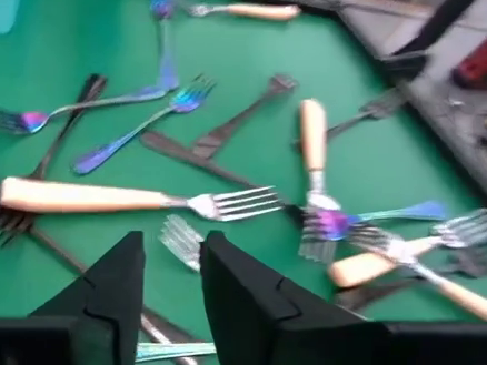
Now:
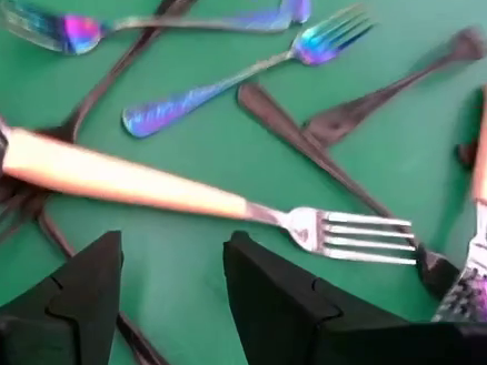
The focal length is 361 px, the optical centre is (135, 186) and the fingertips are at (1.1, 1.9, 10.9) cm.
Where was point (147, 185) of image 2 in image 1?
[96, 194]
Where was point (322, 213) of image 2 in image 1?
[214, 196]
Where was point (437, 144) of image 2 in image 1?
[278, 143]
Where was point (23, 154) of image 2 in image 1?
[14, 190]
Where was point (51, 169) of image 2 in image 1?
[34, 195]
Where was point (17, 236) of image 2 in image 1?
[17, 246]
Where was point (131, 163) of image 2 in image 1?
[85, 185]
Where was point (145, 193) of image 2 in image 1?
[96, 199]
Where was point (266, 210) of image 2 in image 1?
[177, 198]
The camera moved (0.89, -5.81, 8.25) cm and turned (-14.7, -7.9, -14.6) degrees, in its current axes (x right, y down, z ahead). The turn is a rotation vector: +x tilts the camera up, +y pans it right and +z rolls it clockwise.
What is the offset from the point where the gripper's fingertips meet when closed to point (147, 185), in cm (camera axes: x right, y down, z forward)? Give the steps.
In image 1: (96, 194)
Lens distortion: small
With the camera's turn undone = (96, 194) rotated by (14.7, 7.9, 14.6) degrees = (156, 97)
Parallax in y = 97 - 185 = -88 px
Pixels from centre = 97 - 186 = -89 px
Depth = (focal length * move down - pixels from centre * move ahead) / parallax = (361 * (-5.81) - (-89) * 8.25) / (-88) = (-2097.41 - (-734.25)) / (-88) = -1363.16 / (-88) = 15.5 cm
Right of the camera = (x - centre x) * depth / focal length = (147 - 135) * 15.5 / 361 = 0.5 cm
Down from the camera = (y - centre y) * depth / focal length = (185 - 186) * 15.5 / 361 = 0.0 cm
From the fingertips = (right, down, depth) - fingertips = (0.5, 0.0, 15.5) - (1.1, 1.9, 10.9) = (-0.6, -1.9, 4.6) cm
If I closed now, would that point be between the fingertips? no
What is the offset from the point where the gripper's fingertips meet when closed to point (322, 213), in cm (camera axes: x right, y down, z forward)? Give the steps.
In image 1: (214, 196)
Lens distortion: small
With the camera's turn undone = (214, 196) rotated by (14.7, 7.9, 14.6) degrees = (277, 129)
Parallax in y = 129 - 213 = -84 px
Pixels from centre = 129 - 186 = -57 px
Depth = (focal length * move down - pixels from centre * move ahead) / parallax = (361 * (-5.81) - (-57) * 8.25) / (-84) = (-2097.41 - (-470.25)) / (-84) = -1627.16 / (-84) = 19.4 cm
Right of the camera ~ 10.2 cm
Down from the camera ~ 1.5 cm
From the fingertips = (right, down, depth) - fingertips = (10.2, 1.5, 19.4) - (1.1, 1.9, 10.9) = (9.1, -0.4, 8.5) cm
If I closed now, would that point be between the fingertips? no
